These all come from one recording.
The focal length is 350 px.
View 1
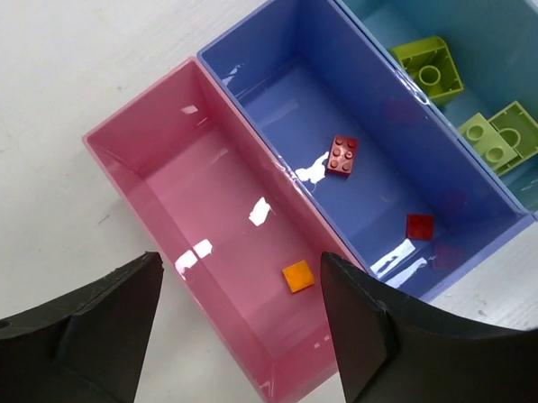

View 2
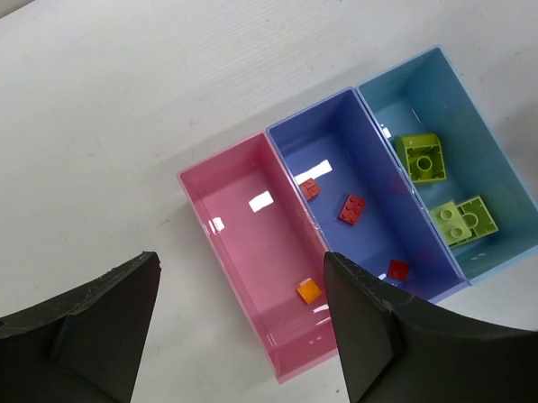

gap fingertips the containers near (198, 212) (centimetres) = 12
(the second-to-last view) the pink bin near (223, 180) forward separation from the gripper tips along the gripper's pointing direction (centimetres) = 9
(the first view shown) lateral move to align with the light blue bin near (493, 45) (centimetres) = 15 right
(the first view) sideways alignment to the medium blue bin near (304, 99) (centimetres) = 4 right
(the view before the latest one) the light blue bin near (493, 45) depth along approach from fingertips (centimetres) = 12
